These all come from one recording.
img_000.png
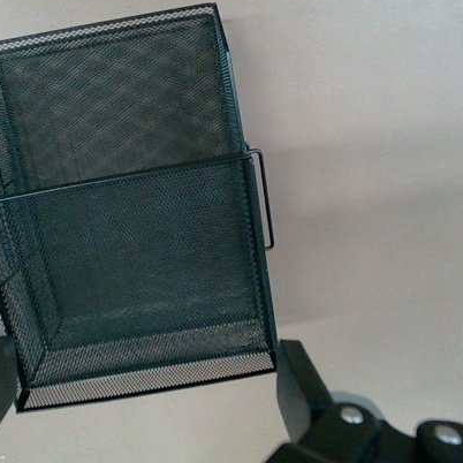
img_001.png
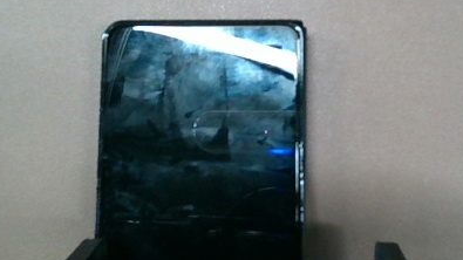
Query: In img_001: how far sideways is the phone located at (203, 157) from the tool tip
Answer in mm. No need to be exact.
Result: left by 14mm
